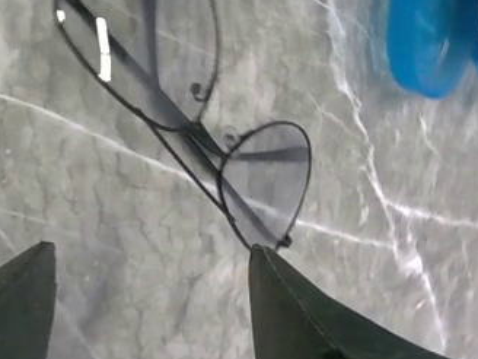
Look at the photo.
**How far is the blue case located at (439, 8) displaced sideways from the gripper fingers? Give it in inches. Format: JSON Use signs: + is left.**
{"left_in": -5}

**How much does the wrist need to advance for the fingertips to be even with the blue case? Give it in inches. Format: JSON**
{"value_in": 5}

